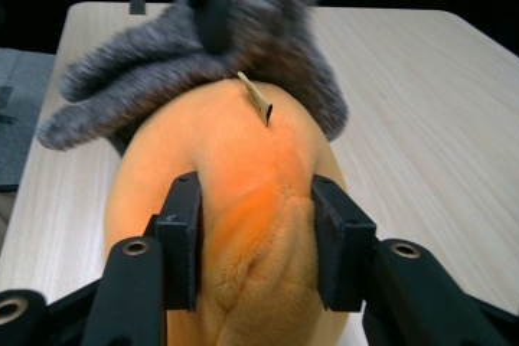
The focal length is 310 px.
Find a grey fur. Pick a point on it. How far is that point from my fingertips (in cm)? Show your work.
Where the fingertips would meet: at (245, 191), depth ≈ 11.2 cm
Grey fur: at (153, 62), depth ≈ 13.2 cm
Forward = object depth − fingertip depth = 13.2 − 11.2 = 2.0 cm
Right of the fingertips ≈ -3.7 cm
Down from the fingertips ≈ -5.3 cm
Straight-line distance = √(forward² + right² + down²) = √(2.0² + (-3.7)² + (-5.3)²) = 6.8 cm
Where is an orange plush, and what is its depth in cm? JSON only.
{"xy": [206, 136], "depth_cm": 9.4}
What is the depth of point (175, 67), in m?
0.128
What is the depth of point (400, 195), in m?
0.250
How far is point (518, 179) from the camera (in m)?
0.275
